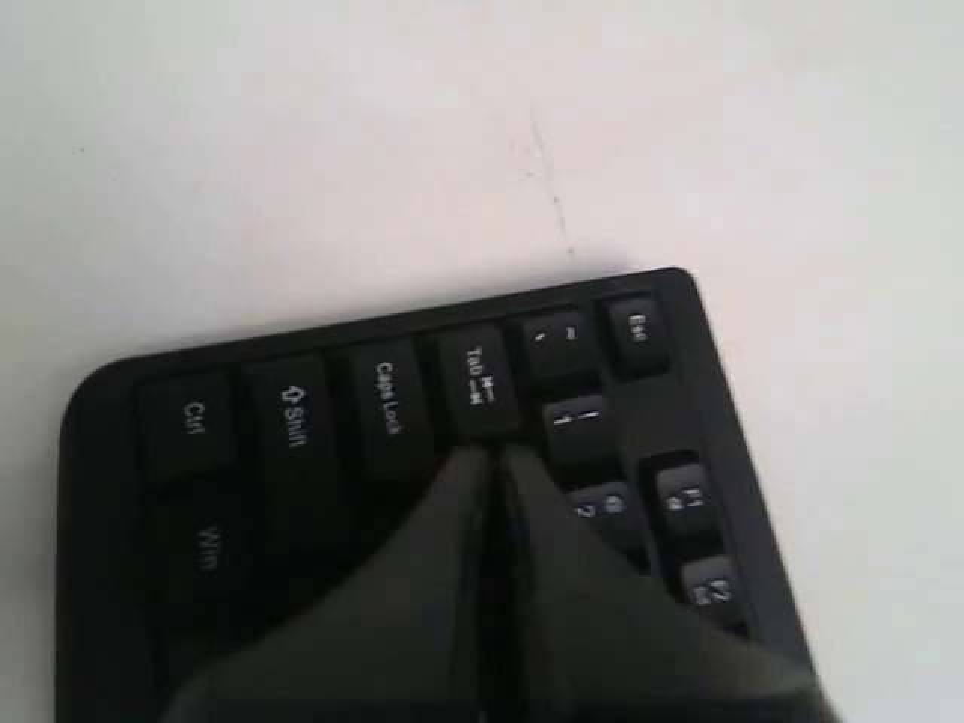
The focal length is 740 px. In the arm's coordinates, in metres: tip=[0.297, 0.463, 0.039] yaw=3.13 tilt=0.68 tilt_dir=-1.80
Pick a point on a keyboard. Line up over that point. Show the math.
Keyboard: pixel (238, 473)
Spot straight below the gripper: (444, 544)
Gap right in the image ≈ -0.044 m
Gap up in the image ≈ 0.012 m
Image right, in the arm's axes = (cos(yaw), sin(yaw)) = (cos(3.13), sin(3.13)) = (-1.000, 0.012)
Image up, in the arm's axes = (-sin(yaw), cos(yaw)) = (-0.012, -1.000)
Move = gap right × image right + gap up × image up = -0.044 × (-1.000, 0.012) + 0.012 × (-0.012, -1.000) = (0.044, -0.013) m
Goal = tip + move = (0.297, 0.463) + (0.044, -0.013) = (0.341, 0.450) m
Length of the move = √(0.044² + (-0.013)²) = 0.046 m
Lined up to begin with (within 0.02 m)? 0.046 ≥ 0.02, so no
